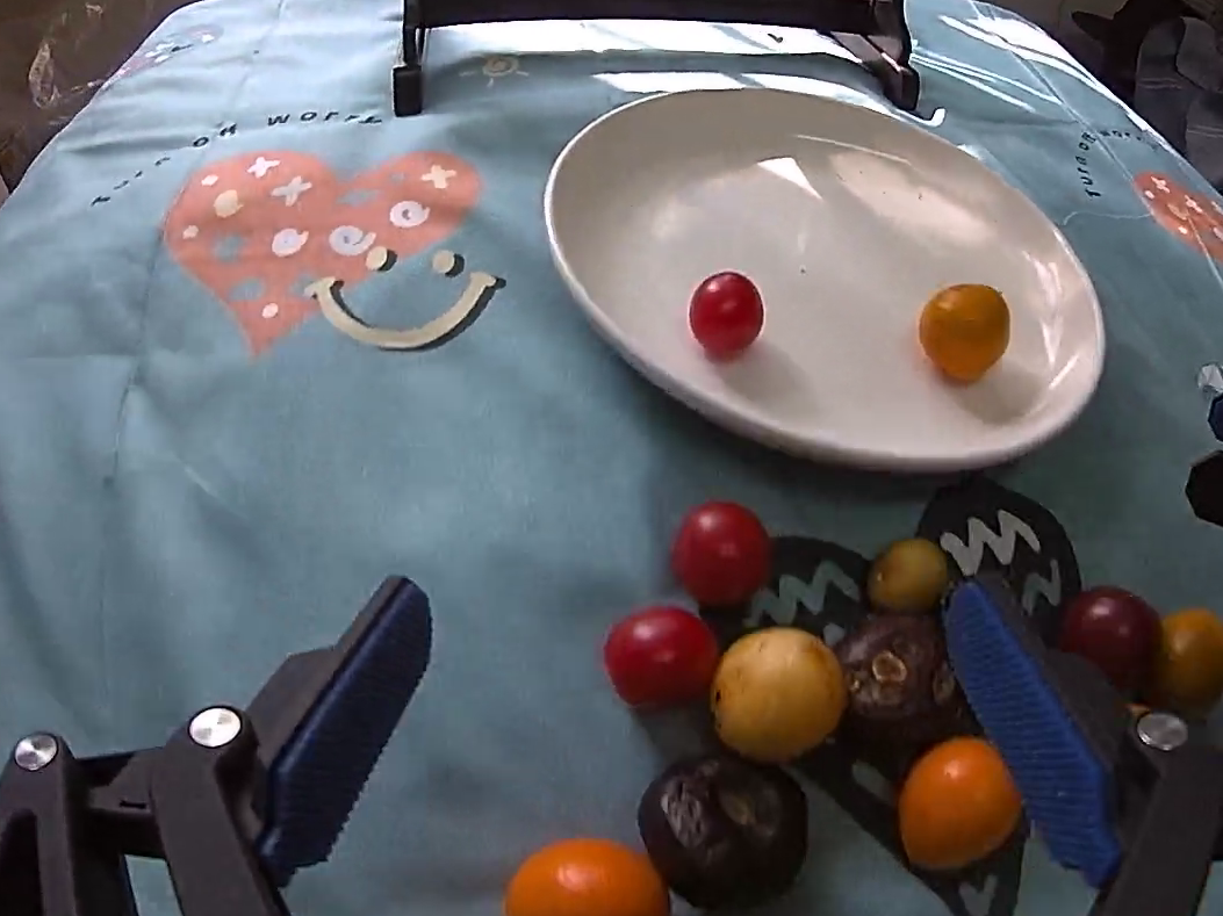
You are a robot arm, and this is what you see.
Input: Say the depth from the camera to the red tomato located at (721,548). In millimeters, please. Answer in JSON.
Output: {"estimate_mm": 204}
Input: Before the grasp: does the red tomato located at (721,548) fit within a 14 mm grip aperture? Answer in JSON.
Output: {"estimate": false}
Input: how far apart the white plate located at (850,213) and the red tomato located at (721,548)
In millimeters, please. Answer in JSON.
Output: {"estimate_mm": 220}
